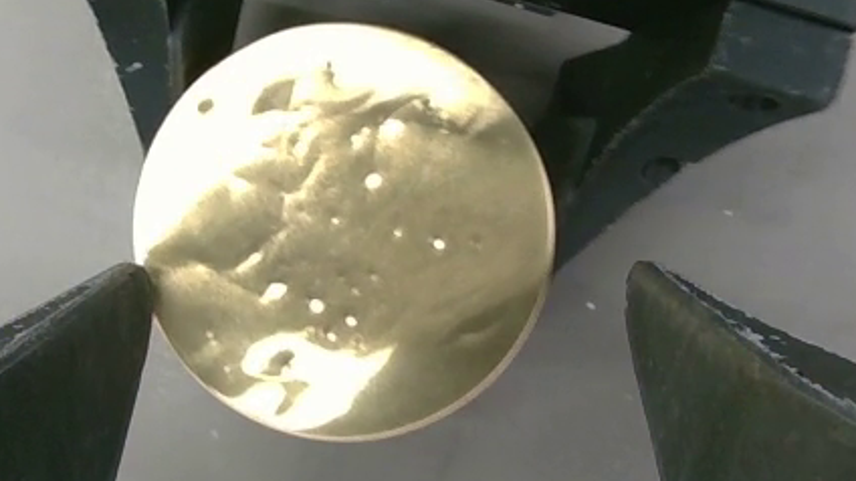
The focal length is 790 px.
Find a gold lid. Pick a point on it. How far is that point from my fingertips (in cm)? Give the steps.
Where the fingertips would meet: at (387, 294), depth ≈ 14.9 cm
Gold lid: at (348, 221), depth ≈ 15.4 cm
Ahead = object depth - fingertip depth = 15.4 - 14.9 = 0.5 cm
Right of the fingertips ≈ -0.8 cm
Down from the fingertips ≈ -1.3 cm
Straight-line distance = √(ahead² + right² + down²) = √(0.5² + (-0.8)² + (-1.3)²) = 1.6 cm
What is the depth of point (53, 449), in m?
0.108
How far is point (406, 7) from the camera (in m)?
0.226
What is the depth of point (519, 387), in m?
0.220
